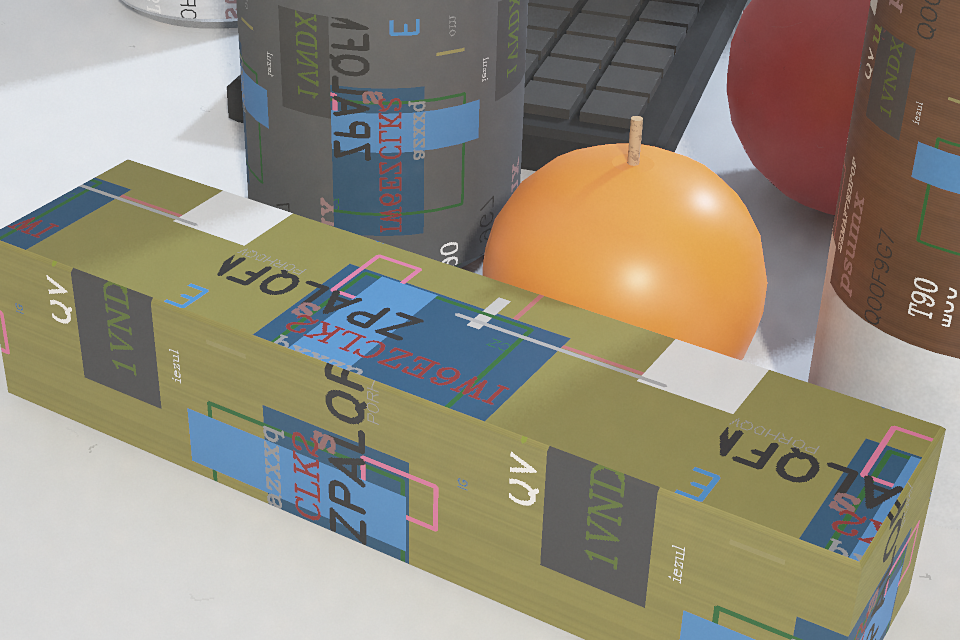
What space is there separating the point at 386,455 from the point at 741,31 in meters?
0.18

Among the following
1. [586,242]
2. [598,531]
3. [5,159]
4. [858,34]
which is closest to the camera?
[598,531]

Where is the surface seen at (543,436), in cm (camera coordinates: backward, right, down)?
(-27.2, 1.1, 2.0)

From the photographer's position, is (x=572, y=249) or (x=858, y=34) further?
(x=858, y=34)

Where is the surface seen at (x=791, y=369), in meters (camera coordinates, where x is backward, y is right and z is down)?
(-0.364, 0.072, 0.011)

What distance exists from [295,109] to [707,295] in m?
0.11

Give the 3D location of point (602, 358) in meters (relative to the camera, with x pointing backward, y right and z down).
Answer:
(-0.293, 0.023, 0.007)

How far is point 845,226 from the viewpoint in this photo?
1.014 ft

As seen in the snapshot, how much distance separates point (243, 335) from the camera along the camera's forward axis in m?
0.30

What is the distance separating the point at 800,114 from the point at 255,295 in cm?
15.6

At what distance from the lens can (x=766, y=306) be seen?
1.272 ft

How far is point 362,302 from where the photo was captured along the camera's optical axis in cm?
30.8

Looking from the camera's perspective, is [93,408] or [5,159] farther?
[5,159]

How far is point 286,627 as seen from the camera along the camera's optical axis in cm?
28.8

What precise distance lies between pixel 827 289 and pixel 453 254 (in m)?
0.10

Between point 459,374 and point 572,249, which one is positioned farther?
point 572,249

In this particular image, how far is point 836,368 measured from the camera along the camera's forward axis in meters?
0.32

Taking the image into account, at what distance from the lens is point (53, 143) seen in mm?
454

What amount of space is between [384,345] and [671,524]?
0.07 m

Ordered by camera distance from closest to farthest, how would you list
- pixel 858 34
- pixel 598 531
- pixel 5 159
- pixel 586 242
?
pixel 598 531 → pixel 586 242 → pixel 858 34 → pixel 5 159

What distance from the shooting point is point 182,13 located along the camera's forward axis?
0.52 metres

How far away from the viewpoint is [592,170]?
1.066 feet

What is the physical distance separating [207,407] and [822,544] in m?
0.13
